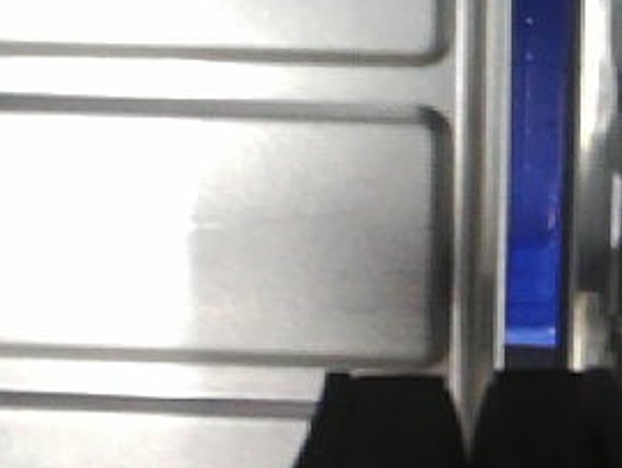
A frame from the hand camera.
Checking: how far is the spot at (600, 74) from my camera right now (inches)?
6.5 inches

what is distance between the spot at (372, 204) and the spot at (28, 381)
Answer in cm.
6.0 centimetres

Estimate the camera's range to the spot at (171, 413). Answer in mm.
178 millimetres

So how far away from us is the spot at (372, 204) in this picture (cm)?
16.5 centimetres

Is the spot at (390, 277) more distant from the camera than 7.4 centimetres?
yes

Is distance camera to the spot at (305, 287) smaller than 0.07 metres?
no

